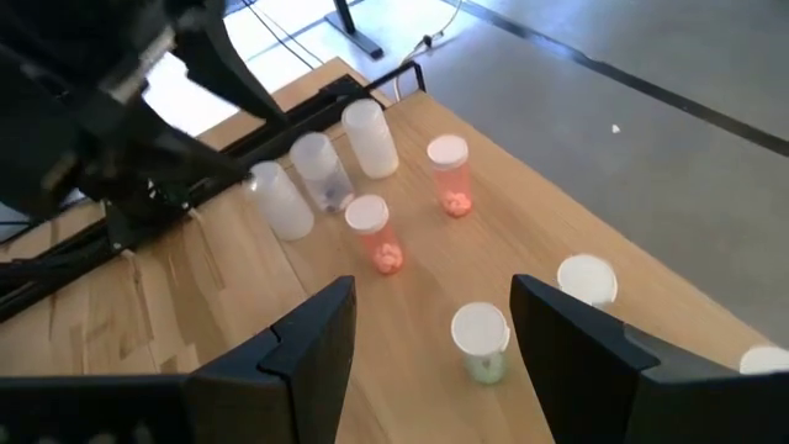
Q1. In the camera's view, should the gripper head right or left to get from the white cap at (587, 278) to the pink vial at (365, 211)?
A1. Left.

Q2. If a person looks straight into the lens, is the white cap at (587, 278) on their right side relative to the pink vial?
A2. No.

